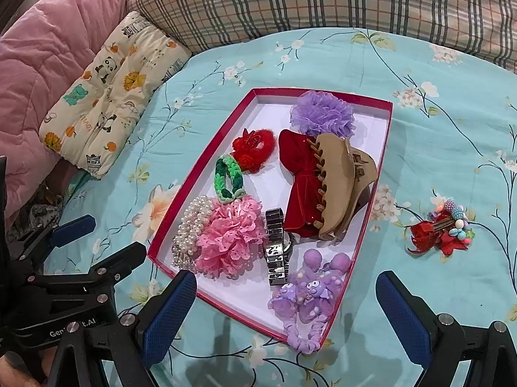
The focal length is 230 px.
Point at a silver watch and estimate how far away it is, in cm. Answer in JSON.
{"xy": [279, 246], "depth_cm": 20.4}
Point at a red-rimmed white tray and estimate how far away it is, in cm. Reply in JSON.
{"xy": [244, 298], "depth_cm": 20.7}
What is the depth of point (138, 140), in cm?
41.0
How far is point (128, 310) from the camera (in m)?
0.20
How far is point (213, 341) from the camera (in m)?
0.18
